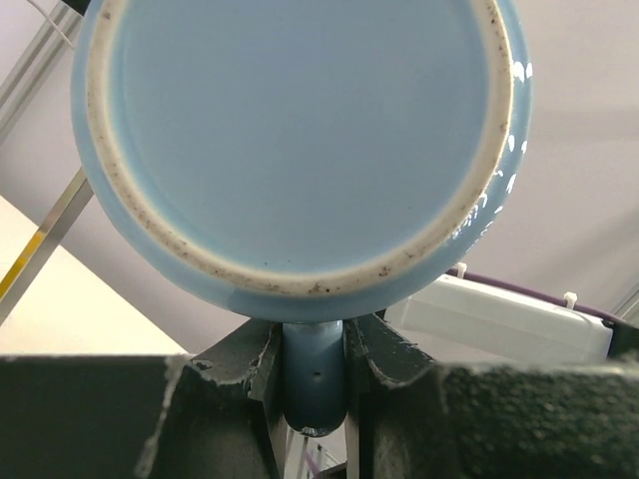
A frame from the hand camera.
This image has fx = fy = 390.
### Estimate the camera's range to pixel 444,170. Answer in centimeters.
Estimated at 8.2 centimeters.

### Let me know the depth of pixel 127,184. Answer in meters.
Depth: 0.083 meters.

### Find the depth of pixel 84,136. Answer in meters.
Estimated at 0.084 meters.

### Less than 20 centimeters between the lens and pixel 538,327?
no

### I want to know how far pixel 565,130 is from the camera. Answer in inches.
Roughly 22.9 inches from the viewpoint.

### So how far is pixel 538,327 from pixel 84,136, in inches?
They're about 13.6 inches apart.

